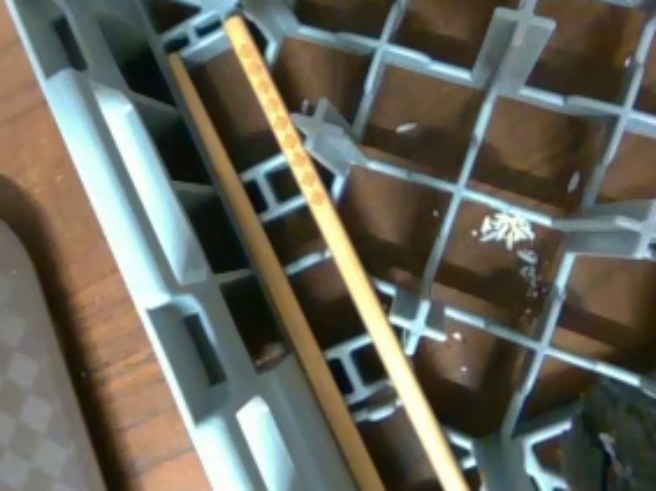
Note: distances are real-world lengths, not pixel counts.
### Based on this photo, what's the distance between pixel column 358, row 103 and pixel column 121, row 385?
~0.139 m

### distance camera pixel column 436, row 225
~0.270 m

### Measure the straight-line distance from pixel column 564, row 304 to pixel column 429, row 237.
~0.047 m

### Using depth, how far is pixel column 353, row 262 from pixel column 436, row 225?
~0.035 m

